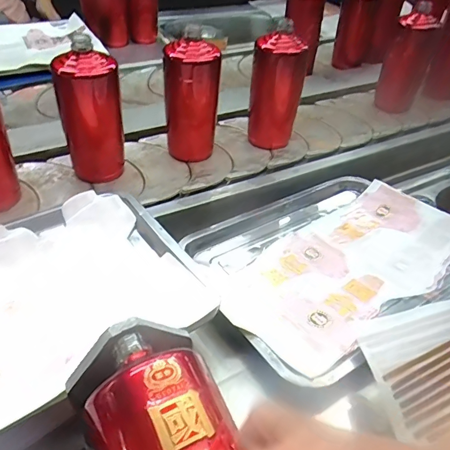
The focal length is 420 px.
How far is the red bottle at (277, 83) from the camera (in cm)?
71.1
